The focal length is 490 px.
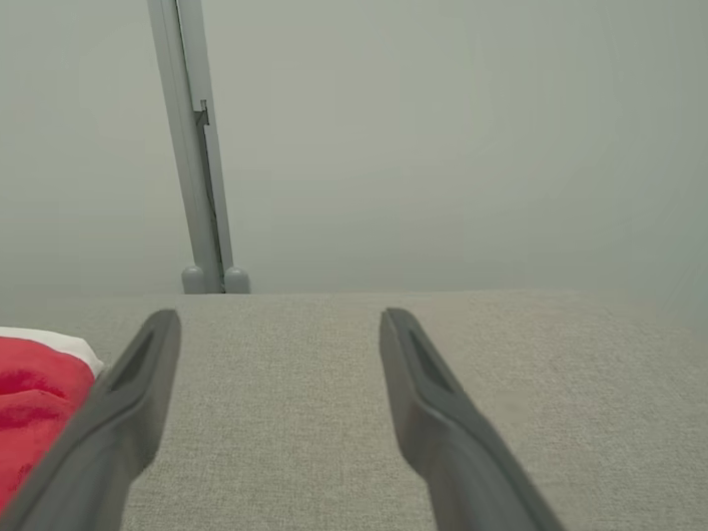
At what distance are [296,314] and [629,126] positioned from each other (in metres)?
0.53

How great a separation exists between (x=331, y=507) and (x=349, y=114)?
543 mm

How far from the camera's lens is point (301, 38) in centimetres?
64.0

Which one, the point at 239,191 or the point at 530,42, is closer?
the point at 530,42

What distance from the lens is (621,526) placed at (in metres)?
0.26

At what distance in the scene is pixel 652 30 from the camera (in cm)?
64.9

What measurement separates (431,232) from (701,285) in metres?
0.41

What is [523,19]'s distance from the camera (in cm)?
64.1

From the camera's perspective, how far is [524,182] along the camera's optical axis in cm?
73.5

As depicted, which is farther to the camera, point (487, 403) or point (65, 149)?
point (65, 149)

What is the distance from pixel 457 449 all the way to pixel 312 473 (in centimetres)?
22.3

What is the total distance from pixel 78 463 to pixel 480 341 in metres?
0.38

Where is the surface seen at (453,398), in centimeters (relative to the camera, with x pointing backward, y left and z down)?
(-8.5, -1.6, 2.2)

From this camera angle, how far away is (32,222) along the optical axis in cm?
74.3

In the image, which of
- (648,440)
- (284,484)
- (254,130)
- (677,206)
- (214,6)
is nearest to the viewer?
(284,484)

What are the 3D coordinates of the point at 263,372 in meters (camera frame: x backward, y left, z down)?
(-0.356, 0.067, 0.079)

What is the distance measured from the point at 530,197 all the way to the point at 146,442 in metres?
0.73

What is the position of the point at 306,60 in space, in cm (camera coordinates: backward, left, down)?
(-65.3, 6.4, -26.9)

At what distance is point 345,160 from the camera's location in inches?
28.16

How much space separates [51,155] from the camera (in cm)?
69.7

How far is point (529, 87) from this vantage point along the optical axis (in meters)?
0.68

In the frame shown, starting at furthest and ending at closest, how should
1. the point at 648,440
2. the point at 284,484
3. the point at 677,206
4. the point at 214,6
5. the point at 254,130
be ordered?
the point at 677,206 → the point at 254,130 → the point at 214,6 → the point at 648,440 → the point at 284,484

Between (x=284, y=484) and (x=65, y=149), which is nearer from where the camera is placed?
(x=284, y=484)
